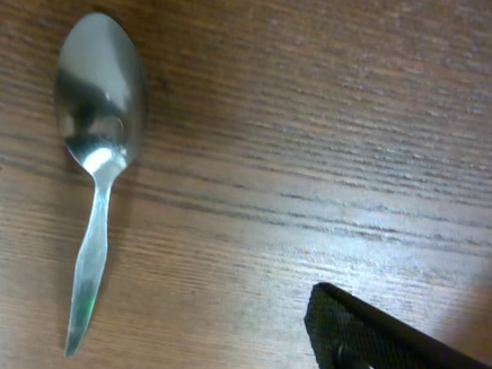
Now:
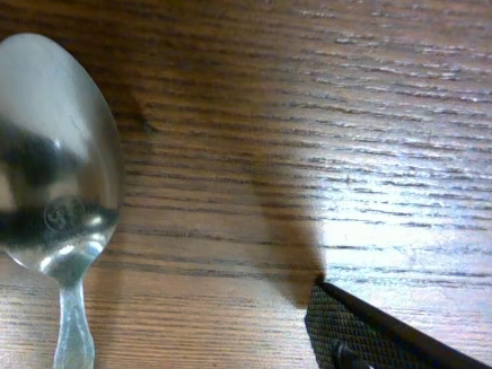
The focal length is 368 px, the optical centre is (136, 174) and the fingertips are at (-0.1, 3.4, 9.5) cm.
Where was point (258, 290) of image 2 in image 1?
[232, 227]
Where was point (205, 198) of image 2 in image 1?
[199, 145]
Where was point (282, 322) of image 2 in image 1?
[247, 257]
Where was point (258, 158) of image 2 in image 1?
[239, 119]
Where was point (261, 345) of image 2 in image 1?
[230, 278]
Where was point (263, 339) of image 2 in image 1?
[232, 272]
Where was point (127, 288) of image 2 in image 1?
[135, 214]
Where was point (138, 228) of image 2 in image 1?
[149, 164]
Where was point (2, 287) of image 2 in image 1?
[42, 203]
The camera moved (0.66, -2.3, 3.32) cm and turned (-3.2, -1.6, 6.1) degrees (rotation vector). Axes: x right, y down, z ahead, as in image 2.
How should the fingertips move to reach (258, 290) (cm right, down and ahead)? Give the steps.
Match in image 1: (232, 227)
Lens distortion: small
With the camera's turn undone = (232, 227) rotated by (3.2, 1.6, -6.1) degrees = (246, 195)
Disparity in y = 195 - 290 = -95 px
Pixels from centre = 195 - 174 = 21 px
Depth = (focal length * move down - pixels from centre * move ahead) / disparity = (368 * (-2.3) - 21 * 3.32) / (-95) = (-846.4 - 69.72) / (-95) = -916.12 / (-95) = 9.6 cm
Right of the camera = (x - centre x) * depth / focal length = (258 - 136) * 9.6 / 368 = 3.2 cm
Down from the camera = (y - centre y) * depth / focal length = (290 - 174) * 9.6 / 368 = 3.0 cm
Offset = (right, down, depth) - fingertips = (3.2, 3.0, 9.6) - (-0.1, 3.4, 9.5) = (3.3, -0.4, 0.1) cm
Between the fingers? maybe
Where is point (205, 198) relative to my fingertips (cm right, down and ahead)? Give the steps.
Match in image 1: (199, 145)
Lens distortion: small
With the camera's turn undone = (199, 145) rotated by (3.2, 1.6, -6.1) degrees = (205, 117)
Disparity in y = 117 - 198 = -81 px
Pixels from centre = 117 - 174 = -57 px
Depth = (focal length * move down - pixels from centre * move ahead) / disparity = (368 * (-2.3) - (-57) * 3.32) / (-81) = (-846.4 - (-189.24)) / (-81) = -657.16 / (-81) = 8.1 cm
Right of the camera = (x - centre x) * depth / focal length = (205 - 136) * 8.1 / 368 = 1.5 cm
Down from the camera = (y - centre y) * depth / focal length = (198 - 174) * 8.1 / 368 = 0.5 cm
Offset = (right, down, depth) - fingertips = (1.5, 0.5, 8.1) - (-0.1, 3.4, 9.5) = (1.6, -2.9, -1.4) cm
Between the fingers? no
